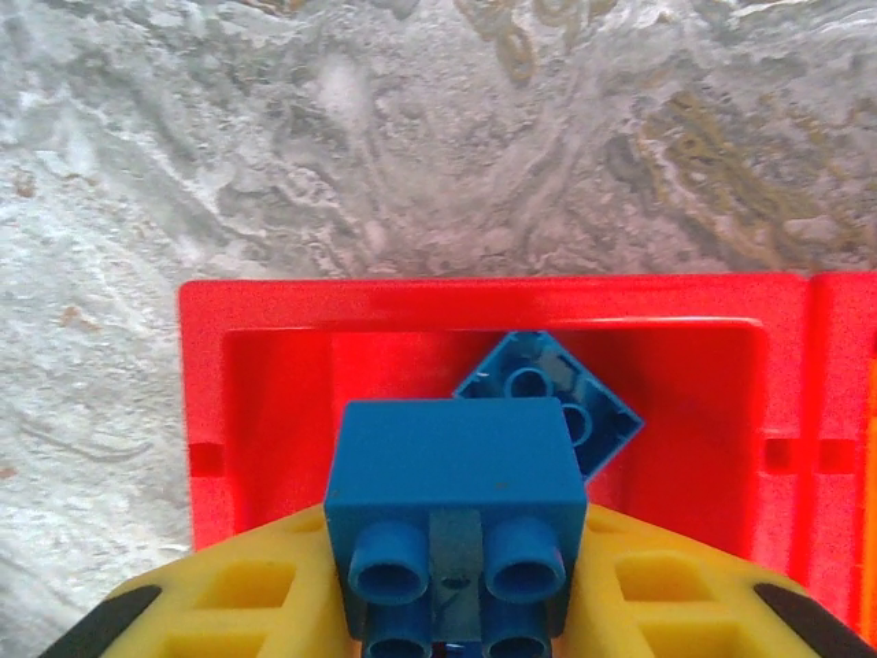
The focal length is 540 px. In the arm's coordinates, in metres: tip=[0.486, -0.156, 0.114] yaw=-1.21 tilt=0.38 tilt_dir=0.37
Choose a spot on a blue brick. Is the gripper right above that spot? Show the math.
Blue brick: at (455, 473)
Where the gripper would land: (452, 532)
Offset right in the image ≈ 0.000 m
Offset up in the image ≈ 0.018 m
Image right, in the arm's axes = (cos(yaw), sin(yaw)) = (cos(-1.21), sin(-1.21)) = (0.353, -0.936)
Image up, in the arm's axes = (-sin(yaw), cos(yaw)) = (0.936, 0.353)
Move = offset right × image right + offset up × image up = 0.000 × (0.353, -0.936) + 0.018 × (0.936, 0.353) = (0.017, 0.006) m
Goal = tip + move = (0.486, -0.156) + (0.017, 0.006) = (0.503, -0.150) m
Distance to move = √(0.017² + 0.006²) = 0.018 m
Lined up (within 0.02 m)? 0.018 < 0.02, so yes
